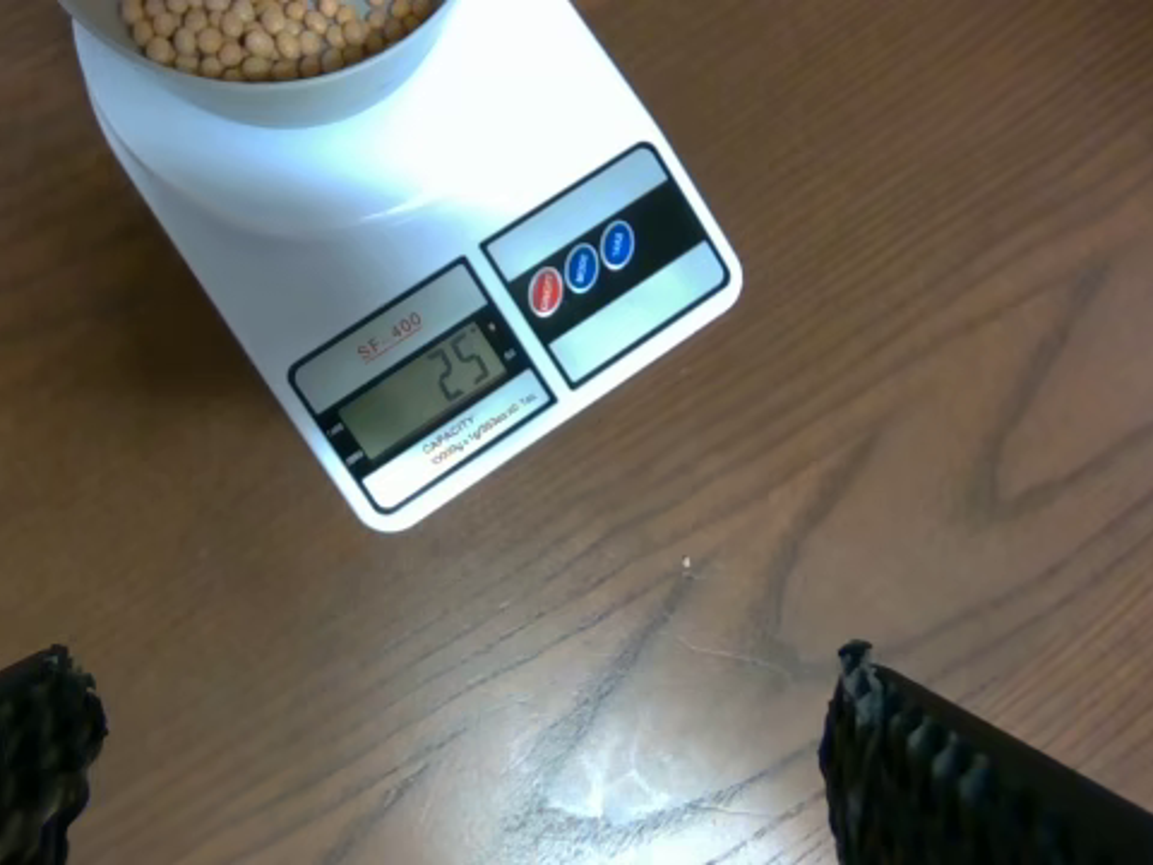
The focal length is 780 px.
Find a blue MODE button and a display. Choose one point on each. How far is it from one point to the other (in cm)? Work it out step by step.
Blue MODE button: pixel (582, 267), depth ≈ 25.3 cm
Display: pixel (457, 364), depth ≈ 24.8 cm
Difference across the image ≈ 5.1 cm
Depth difference = 25.3 - 24.8 = 0.5 cm
Total distance = sqrt(difference across the image^2 + depth difference^2) = sqrt(5.1^2 + 0.5^2) = 5.1 cm
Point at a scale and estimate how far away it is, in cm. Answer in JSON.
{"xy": [457, 253], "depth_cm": 24.8}
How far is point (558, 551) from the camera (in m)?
0.263
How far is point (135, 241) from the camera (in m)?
0.262
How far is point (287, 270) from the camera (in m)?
0.241
